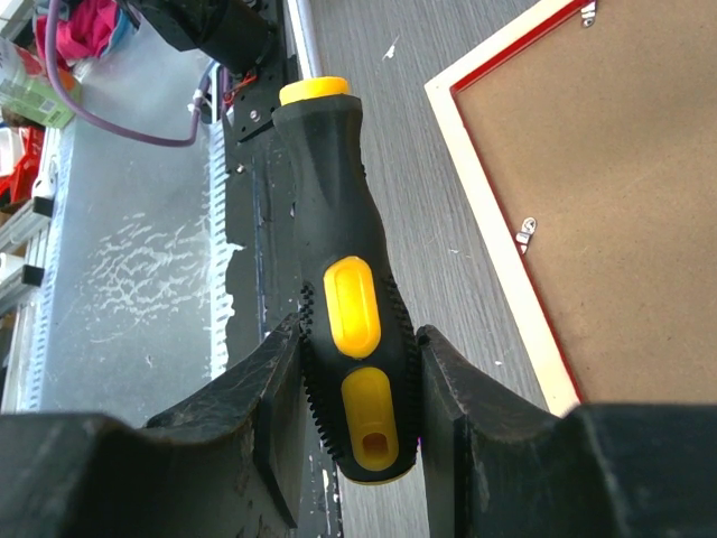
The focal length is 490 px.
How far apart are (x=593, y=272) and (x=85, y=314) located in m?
0.580

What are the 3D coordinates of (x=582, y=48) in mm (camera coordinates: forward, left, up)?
(285, -134, 132)

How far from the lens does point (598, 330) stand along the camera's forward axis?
24.0 centimetres

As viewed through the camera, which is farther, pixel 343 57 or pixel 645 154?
pixel 343 57

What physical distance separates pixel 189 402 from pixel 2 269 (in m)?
0.848

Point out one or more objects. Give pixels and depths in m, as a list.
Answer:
- small metal clip [524, 234]: 0.274 m
- screwdriver [348, 291]: 0.112 m

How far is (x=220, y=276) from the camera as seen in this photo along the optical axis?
456mm

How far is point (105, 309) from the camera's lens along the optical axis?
57.3 cm

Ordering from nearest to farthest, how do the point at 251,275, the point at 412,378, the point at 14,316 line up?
the point at 412,378 → the point at 251,275 → the point at 14,316

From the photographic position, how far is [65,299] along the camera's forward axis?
0.647 metres

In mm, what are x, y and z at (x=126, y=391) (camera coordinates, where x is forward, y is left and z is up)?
(504, 239, -127)

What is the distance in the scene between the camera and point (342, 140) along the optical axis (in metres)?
0.112

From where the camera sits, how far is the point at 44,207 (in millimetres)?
746

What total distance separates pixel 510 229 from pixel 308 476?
0.218m

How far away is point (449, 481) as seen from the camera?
0.084 m

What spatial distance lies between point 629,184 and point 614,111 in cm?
4.5

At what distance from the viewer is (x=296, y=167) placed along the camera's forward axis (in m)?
0.115

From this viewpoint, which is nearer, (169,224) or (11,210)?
(169,224)
